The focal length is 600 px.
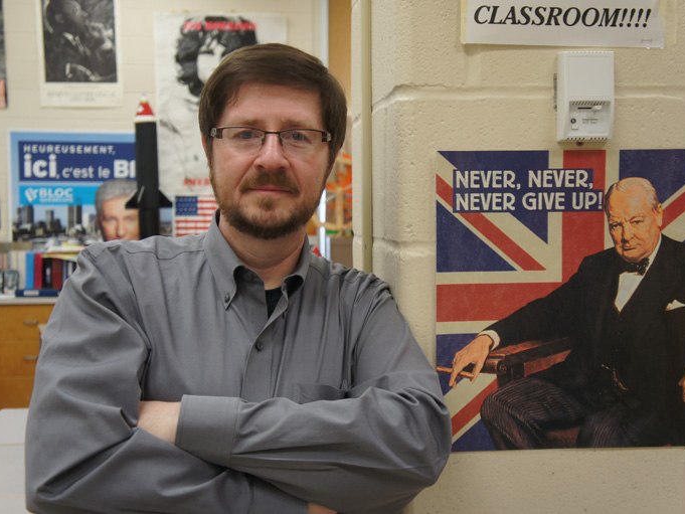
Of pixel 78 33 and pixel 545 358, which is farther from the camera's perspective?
pixel 78 33

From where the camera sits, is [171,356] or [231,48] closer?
[171,356]

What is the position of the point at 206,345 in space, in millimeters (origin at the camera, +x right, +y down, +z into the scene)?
(-247, 161, 1102)

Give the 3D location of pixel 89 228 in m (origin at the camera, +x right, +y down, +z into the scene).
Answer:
(-1.84, -0.20, 4.40)

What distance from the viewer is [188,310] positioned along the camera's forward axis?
113 cm

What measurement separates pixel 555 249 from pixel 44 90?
4194mm

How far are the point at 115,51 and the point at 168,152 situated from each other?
79 cm

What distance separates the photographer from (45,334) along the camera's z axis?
3.42 feet

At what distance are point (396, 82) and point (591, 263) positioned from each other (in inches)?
20.4

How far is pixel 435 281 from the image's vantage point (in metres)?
1.19

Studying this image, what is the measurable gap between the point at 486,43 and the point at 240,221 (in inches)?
23.0

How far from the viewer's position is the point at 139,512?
0.92 metres

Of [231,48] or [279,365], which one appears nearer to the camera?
[279,365]

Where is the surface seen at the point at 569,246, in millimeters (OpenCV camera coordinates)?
(444, -20, 1180)

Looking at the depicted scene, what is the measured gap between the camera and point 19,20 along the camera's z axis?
14.0ft

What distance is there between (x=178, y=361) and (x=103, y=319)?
15 cm

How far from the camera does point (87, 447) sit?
90 centimetres

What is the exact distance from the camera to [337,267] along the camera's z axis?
1.33 metres

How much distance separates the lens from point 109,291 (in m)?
1.08

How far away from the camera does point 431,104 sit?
117cm

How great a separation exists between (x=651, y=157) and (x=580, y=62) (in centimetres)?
23
